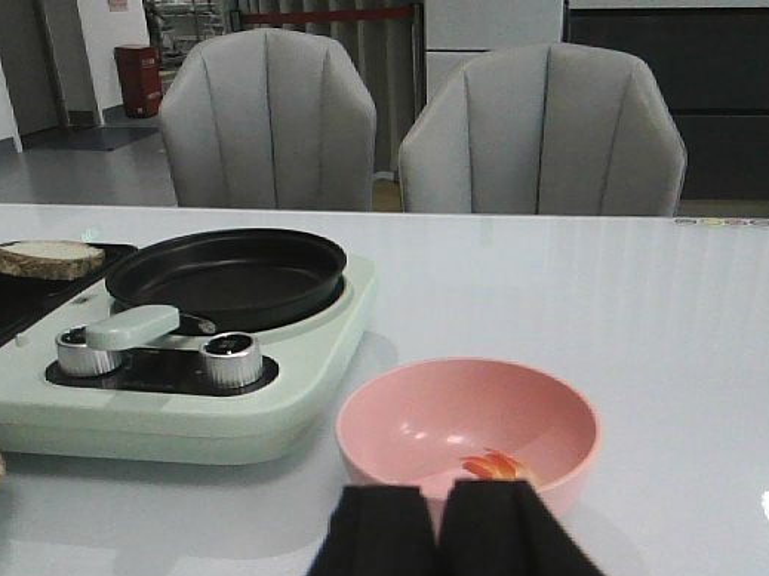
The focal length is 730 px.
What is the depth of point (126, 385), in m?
0.40
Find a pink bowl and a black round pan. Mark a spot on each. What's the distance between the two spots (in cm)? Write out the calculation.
Pink bowl: pixel (409, 425), depth ≈ 41.4 cm
Black round pan: pixel (243, 280), depth ≈ 55.4 cm
Offset in the image plane ≈ 15.9 cm
Depth offset = 55.4 - 41.4 = 14.0 cm
Straight-line distance = sqrt(offset in the image plane^2 + depth offset^2) = sqrt(15.9^2 + 14.0^2) = 21.2 cm
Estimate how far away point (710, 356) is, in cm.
55.2
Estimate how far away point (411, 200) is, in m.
1.25
